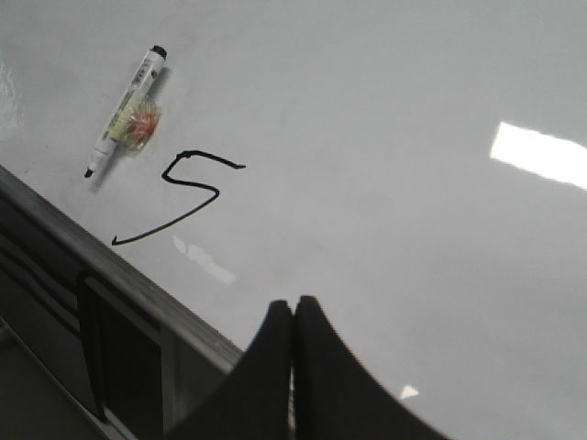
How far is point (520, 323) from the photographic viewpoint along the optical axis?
25.0 centimetres

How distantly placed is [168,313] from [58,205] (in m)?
0.167

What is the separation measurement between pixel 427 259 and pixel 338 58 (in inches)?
6.63

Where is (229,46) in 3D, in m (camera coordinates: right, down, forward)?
(-0.058, -0.142, 0.390)

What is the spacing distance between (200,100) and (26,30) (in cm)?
27.9

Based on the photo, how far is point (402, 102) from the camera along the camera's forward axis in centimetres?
31.4

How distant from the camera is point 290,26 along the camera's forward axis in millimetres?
371

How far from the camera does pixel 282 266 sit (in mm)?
313

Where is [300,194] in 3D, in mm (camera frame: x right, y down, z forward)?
(2, -11, 324)

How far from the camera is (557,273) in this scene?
0.250 meters

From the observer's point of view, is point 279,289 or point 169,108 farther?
point 169,108

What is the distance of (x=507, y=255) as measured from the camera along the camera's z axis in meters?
0.262

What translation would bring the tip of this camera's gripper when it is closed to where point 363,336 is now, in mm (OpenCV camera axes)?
(41, 47, 162)

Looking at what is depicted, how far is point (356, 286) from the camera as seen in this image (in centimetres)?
29.0

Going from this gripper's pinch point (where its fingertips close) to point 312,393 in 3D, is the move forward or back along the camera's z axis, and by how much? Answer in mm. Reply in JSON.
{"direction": "back", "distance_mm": 43}

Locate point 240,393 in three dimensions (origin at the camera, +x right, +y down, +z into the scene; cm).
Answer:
(-0.9, 3.0, 7.3)

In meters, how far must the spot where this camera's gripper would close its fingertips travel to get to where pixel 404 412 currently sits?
0.051

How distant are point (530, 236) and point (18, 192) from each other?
43.6cm

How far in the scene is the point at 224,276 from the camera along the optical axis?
0.327 metres

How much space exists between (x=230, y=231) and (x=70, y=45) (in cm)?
29.8

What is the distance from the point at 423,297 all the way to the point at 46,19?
498 millimetres

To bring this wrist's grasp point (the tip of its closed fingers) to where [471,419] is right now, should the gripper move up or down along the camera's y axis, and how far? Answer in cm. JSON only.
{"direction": "down", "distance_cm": 8.2}

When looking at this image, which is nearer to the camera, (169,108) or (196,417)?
(196,417)

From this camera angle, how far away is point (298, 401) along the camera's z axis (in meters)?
0.094

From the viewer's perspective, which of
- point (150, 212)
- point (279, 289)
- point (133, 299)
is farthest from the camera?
point (150, 212)

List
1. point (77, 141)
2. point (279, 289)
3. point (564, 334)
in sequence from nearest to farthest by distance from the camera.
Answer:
point (564, 334), point (279, 289), point (77, 141)

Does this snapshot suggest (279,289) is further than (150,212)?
No
